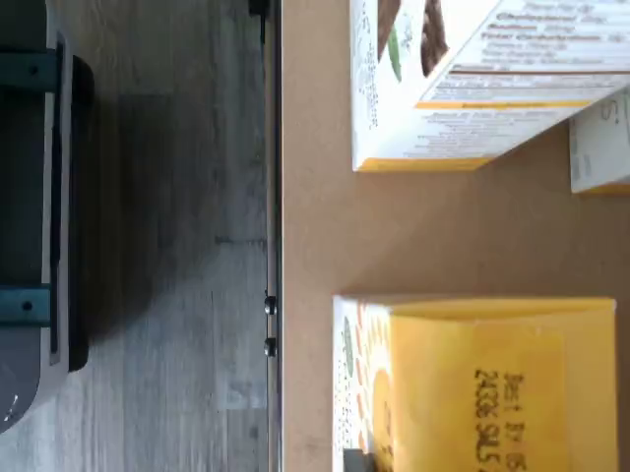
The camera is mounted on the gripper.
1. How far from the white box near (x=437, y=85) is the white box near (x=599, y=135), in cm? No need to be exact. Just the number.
12
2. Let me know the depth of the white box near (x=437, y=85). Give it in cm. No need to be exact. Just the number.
14
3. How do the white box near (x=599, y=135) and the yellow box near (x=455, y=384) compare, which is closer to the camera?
yellow box
